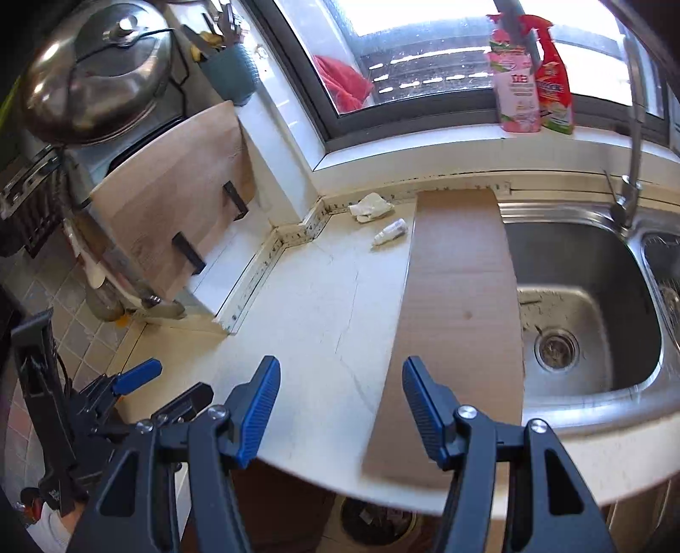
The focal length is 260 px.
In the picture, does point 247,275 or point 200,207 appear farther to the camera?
point 247,275

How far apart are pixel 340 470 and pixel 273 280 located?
0.397 metres

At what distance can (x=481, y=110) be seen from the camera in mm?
421

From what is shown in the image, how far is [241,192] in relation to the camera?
0.475 m

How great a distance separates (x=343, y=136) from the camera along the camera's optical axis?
59.0 centimetres

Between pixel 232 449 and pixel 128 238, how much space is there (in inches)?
13.14

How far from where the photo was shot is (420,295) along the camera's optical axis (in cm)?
35.4

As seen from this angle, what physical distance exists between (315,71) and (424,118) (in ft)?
1.006

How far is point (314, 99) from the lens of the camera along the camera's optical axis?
1.812ft

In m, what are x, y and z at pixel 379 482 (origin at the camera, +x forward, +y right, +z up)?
(0.224, 0.042, -0.203)

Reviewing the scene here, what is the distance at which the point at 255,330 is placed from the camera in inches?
18.15

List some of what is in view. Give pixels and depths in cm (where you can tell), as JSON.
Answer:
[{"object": "crumpled white tissue", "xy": [371, 206], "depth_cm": 52.0}, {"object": "small white bottle", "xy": [390, 232], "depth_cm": 45.9}, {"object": "pot lid", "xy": [98, 72]}, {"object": "steel sink", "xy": [582, 306]}]

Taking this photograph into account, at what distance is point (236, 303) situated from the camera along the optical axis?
1.648 ft

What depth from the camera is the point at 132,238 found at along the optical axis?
262 millimetres

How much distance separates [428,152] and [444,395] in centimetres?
50.9

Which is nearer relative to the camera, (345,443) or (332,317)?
(345,443)

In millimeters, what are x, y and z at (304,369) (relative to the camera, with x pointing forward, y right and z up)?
(361, -52, -111)
